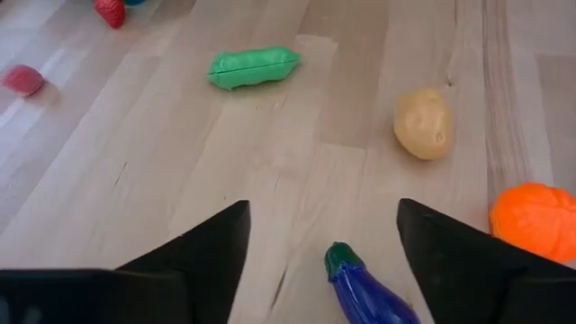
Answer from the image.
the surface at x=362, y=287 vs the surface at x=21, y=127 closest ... surface at x=362, y=287
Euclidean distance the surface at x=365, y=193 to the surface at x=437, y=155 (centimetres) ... 6.0
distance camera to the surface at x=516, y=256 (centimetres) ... 6.5
